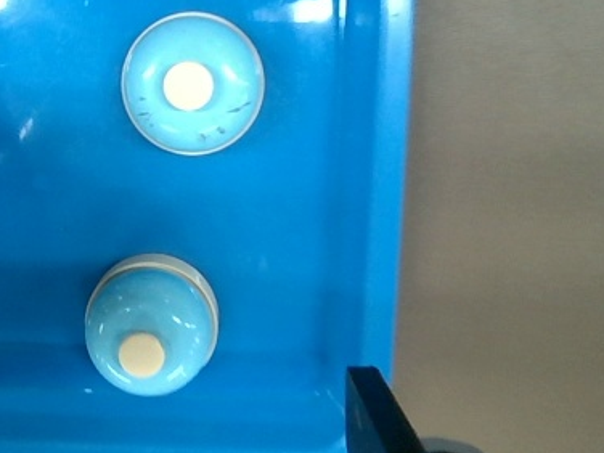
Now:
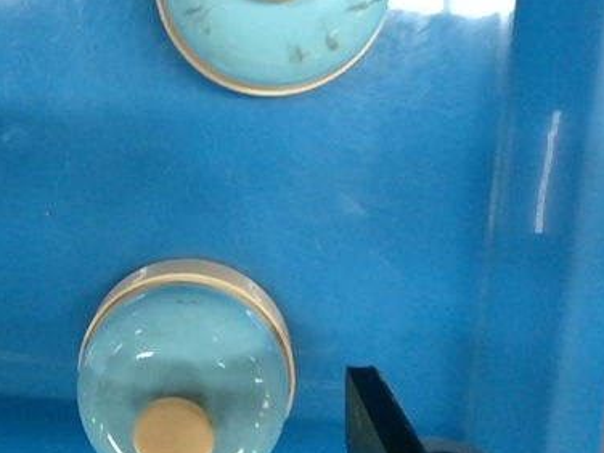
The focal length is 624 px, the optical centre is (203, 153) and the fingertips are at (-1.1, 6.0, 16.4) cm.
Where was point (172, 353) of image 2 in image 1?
[140, 308]
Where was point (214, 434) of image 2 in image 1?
[164, 353]
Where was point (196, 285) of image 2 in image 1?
[155, 269]
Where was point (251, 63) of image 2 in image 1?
[178, 141]
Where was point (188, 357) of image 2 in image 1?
[149, 310]
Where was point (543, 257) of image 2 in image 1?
[356, 240]
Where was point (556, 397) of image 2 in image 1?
[367, 318]
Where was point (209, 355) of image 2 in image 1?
[162, 309]
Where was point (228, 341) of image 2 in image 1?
[174, 301]
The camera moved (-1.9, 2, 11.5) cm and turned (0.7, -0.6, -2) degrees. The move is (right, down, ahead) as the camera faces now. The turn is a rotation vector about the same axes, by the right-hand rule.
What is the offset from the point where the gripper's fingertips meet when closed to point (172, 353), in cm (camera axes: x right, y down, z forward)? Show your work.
In image 1: (140, 308)
Lens distortion: small
Corrected for the turn = (140, 308) rotated by (-0.7, 0.6, 2) degrees = (141, 314)
Parallax in y = 314 - 353 = -39 px
Pixels from centre = 314 - 153 = 161 px
Depth = (focal length * move down - pixels from centre * move ahead) / parallax = (624 * 2 - 161 * 11.5) / (-39) = (1248 - 1851.5) / (-39) = -603.5 / (-39) = 15.5 cm
Right of the camera = (x - centre x) * depth / focal length = (172 - 203) * 15.5 / 624 = -0.8 cm
Down from the camera = (y - centre y) * depth / focal length = (353 - 153) * 15.5 / 624 = 5.0 cm
From the fingertips = (right, down, depth) - fingertips = (-0.8, 5.0, 15.5) - (-1.1, 6.0, 16.4) = (0.3, -1.0, -0.9) cm
Would the fingertips close on that exact spot? maybe
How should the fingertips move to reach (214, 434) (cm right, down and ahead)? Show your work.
In image 1: (164, 353)
Lens distortion: small
Corrected for the turn = (164, 353) rotated by (-0.7, 0.6, 2) degrees = (163, 360)
Parallax in y = 360 - 434 = -74 px
Pixels from centre = 360 - 153 = 207 px
Depth = (focal length * move down - pixels from centre * move ahead) / parallax = (624 * 2 - 207 * 11.5) / (-74) = (1248 - 2380.5) / (-74) = -1132.5 / (-74) = 15.3 cm
Right of the camera = (x - centre x) * depth / focal length = (214 - 203) * 15.3 / 624 = 0.3 cm
Down from the camera = (y - centre y) * depth / focal length = (434 - 153) * 15.3 / 624 = 6.9 cm
From the fingertips = (right, down, depth) - fingertips = (0.3, 6.9, 15.3) - (-1.1, 6.0, 16.4) = (1.4, 0.9, -1.1) cm
Would the fingertips close on that exact spot? yes
